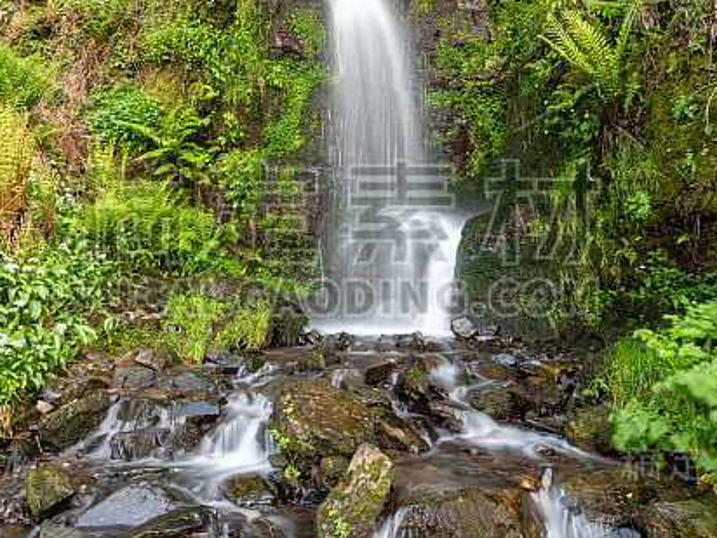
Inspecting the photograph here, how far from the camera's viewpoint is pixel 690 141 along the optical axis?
169 inches

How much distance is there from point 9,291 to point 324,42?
217 inches

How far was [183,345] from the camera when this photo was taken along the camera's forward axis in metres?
5.13

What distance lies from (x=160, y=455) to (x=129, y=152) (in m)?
3.85

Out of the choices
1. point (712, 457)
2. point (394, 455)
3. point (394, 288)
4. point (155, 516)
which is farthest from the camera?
point (394, 288)

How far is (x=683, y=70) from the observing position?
442 cm

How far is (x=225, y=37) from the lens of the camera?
7.19 m

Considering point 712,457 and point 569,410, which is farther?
point 569,410

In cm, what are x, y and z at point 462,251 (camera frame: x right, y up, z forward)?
(128, 24, 692)

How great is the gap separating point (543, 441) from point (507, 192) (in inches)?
131

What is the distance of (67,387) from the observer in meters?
4.11

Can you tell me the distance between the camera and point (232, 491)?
3626 mm

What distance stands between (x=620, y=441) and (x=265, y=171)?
5.52m

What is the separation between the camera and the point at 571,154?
5.56 m

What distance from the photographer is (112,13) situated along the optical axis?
6735 millimetres

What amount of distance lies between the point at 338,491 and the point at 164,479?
132 cm

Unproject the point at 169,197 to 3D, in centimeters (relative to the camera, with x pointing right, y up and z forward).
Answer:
(-232, 88, 630)

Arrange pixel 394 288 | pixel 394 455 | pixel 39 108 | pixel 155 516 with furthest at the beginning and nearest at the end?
1. pixel 394 288
2. pixel 39 108
3. pixel 394 455
4. pixel 155 516

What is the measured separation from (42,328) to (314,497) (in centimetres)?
252

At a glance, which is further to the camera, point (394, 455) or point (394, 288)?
point (394, 288)

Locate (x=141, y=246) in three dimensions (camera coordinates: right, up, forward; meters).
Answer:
(-2.35, 0.25, 5.59)

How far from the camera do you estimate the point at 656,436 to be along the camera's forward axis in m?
2.73

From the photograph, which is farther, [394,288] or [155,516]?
[394,288]
